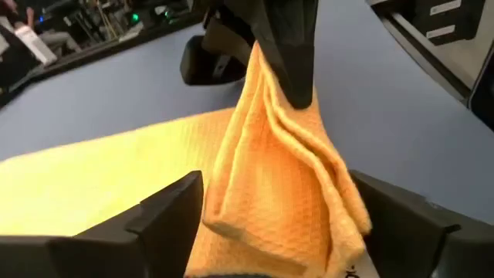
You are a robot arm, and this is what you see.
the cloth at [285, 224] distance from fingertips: 0.018 metres
